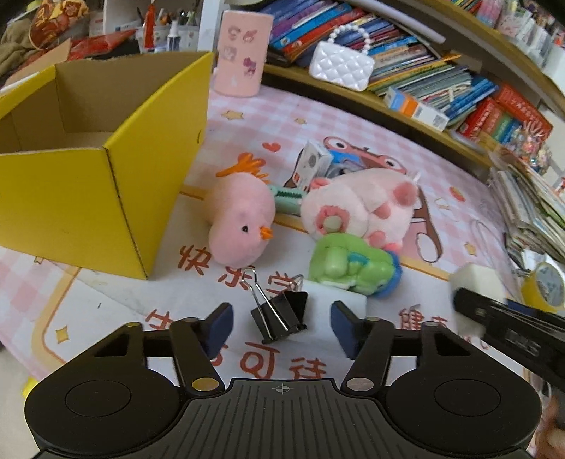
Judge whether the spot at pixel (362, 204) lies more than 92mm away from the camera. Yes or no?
yes
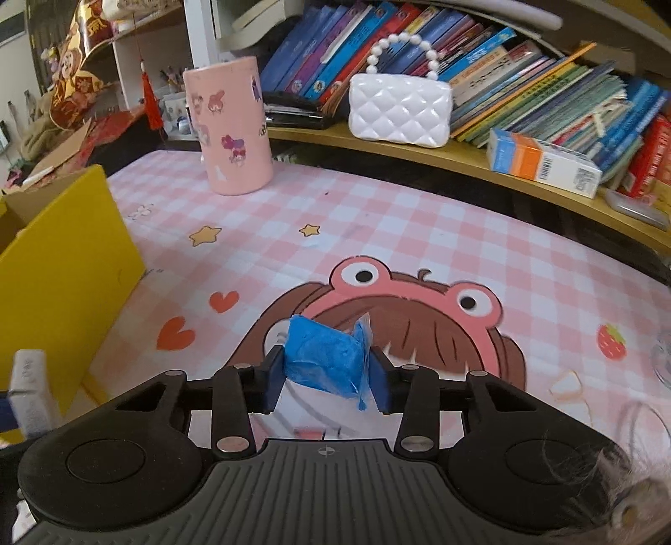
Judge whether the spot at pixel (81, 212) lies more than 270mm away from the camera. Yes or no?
no
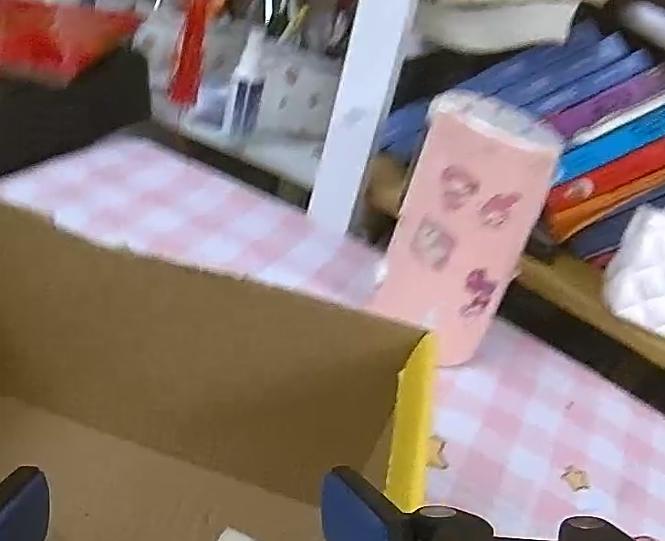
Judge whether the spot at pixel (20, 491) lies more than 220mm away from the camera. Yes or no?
no
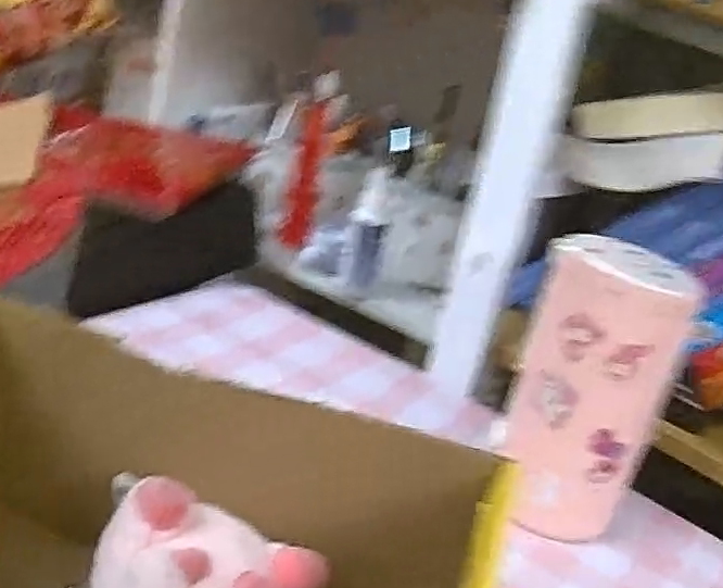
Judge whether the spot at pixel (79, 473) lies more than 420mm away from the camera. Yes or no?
no
